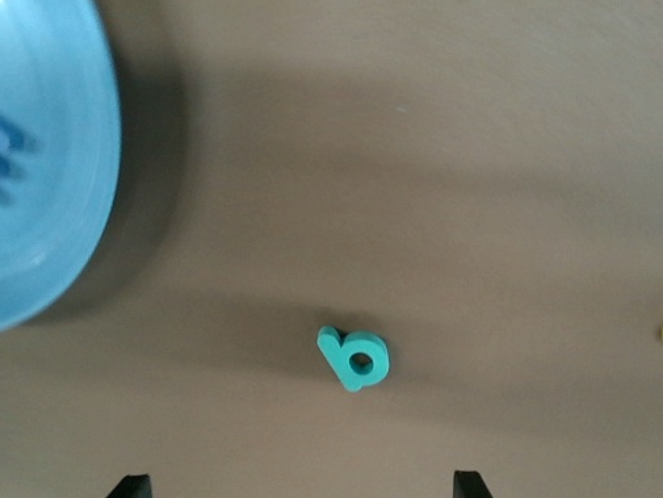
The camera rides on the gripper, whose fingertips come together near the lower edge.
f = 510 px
Measured from the camera, the blue plate near (71, 220) is 202 millimetres away.
Aligning the fingers with the blue plate near (71, 220), as seen in the wrist camera, takes a vertical move of 86 millimetres up.
In the photo, the blue plate near (71, 220) is found to the left of the gripper.
